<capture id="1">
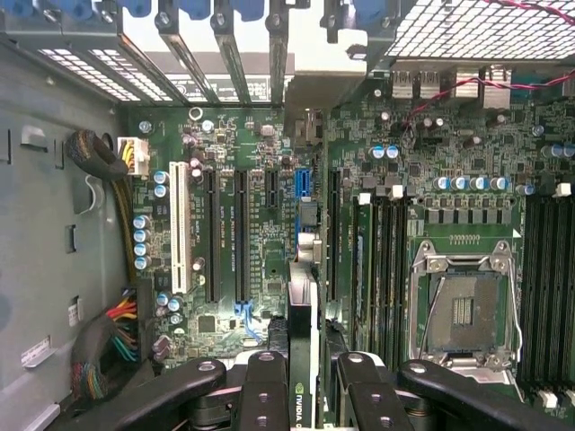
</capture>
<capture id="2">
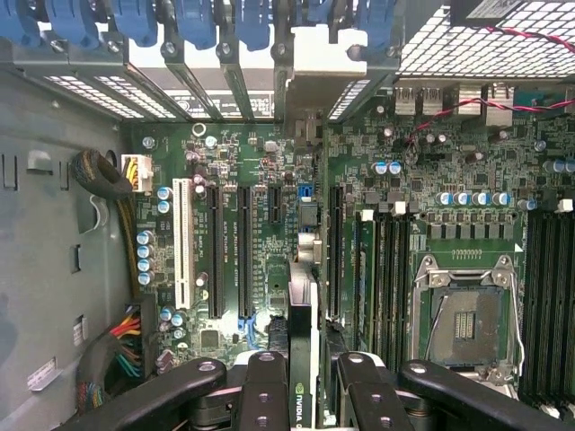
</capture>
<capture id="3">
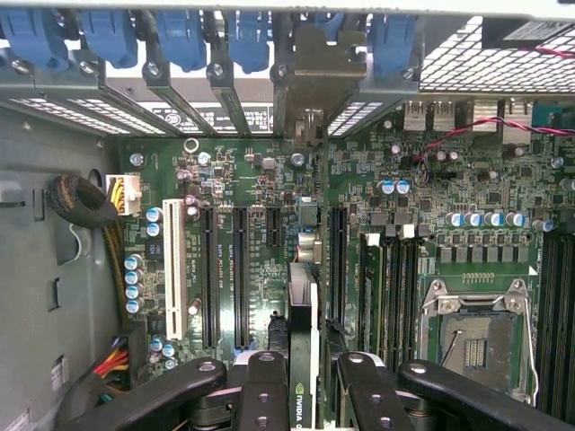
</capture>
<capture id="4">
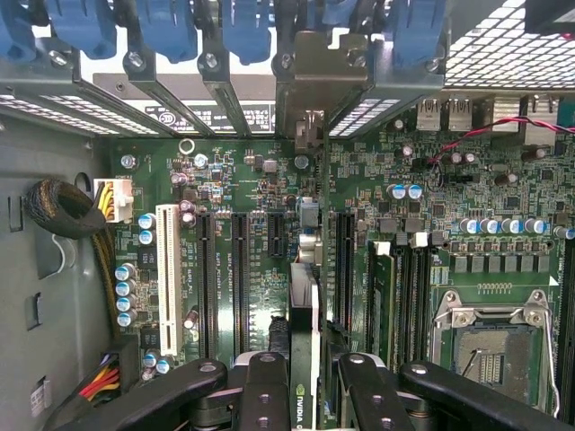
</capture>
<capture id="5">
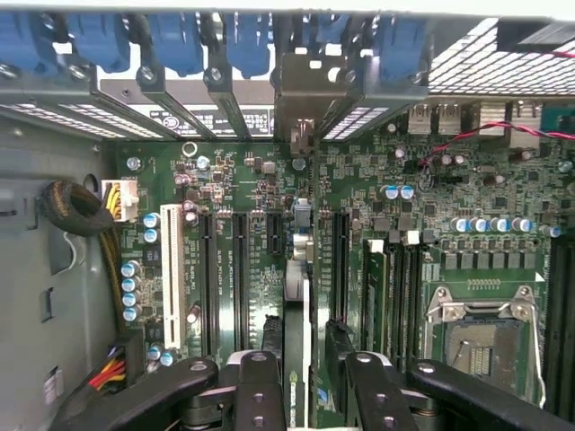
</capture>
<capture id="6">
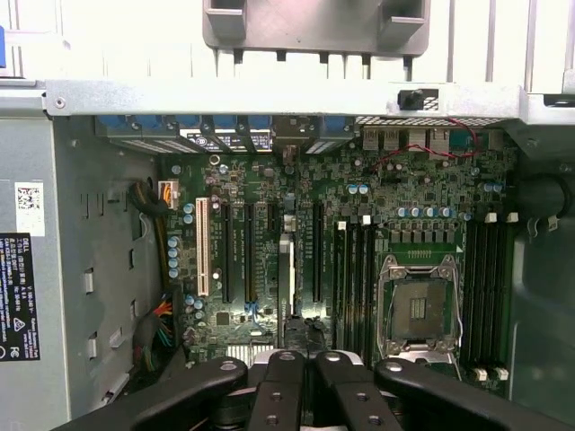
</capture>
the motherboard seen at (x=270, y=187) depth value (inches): 12.5
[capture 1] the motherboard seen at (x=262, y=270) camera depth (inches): 9.7
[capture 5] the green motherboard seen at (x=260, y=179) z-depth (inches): 8.6
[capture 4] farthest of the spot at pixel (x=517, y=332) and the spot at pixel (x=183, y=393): spot at pixel (x=517, y=332)
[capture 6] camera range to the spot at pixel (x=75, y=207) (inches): 7.3
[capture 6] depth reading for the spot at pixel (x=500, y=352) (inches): 13.3
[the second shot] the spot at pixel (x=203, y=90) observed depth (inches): 6.6
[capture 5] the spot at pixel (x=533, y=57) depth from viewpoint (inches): 5.1
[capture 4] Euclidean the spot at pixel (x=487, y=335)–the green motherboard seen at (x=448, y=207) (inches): 3.3
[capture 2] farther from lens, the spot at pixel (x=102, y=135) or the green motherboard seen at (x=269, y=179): green motherboard seen at (x=269, y=179)
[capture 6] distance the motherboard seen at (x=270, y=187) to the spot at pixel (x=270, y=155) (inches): 1.1
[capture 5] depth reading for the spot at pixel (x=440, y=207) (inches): 8.8
